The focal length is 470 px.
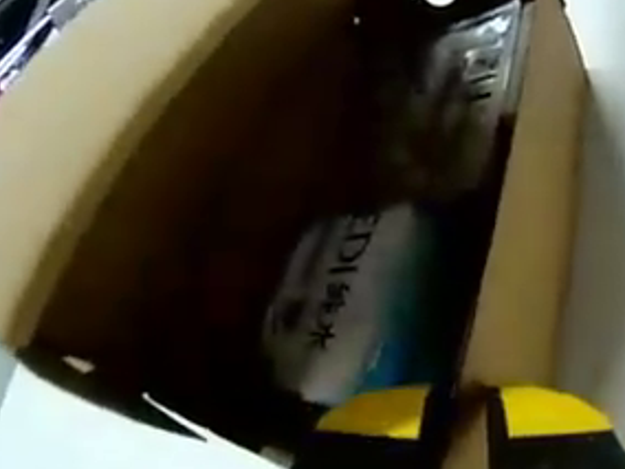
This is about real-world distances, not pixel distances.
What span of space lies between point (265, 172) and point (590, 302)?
190 millimetres

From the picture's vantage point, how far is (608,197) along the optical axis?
20.9cm

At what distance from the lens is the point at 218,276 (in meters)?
0.246

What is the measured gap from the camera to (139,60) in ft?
0.305

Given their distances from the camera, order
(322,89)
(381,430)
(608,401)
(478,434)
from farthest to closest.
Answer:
(322,89) > (608,401) > (478,434) > (381,430)

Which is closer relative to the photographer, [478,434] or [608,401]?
[478,434]

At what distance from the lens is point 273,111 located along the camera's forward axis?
27.8 cm

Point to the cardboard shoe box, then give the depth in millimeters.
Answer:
[544, 245], 170 millimeters

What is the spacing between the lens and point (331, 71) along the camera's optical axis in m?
0.306

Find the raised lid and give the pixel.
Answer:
(155, 135)

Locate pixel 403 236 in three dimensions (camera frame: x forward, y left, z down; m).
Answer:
(0.200, -0.040, 0.001)

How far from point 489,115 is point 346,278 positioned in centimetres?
10.5

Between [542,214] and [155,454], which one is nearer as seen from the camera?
[542,214]

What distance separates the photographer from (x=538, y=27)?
0.625 feet

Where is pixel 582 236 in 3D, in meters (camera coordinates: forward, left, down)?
(0.208, -0.137, 0.003)

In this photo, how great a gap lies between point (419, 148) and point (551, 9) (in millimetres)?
114

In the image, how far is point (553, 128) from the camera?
194 millimetres

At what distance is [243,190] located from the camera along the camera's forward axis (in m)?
0.262

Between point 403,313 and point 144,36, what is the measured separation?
0.136 metres
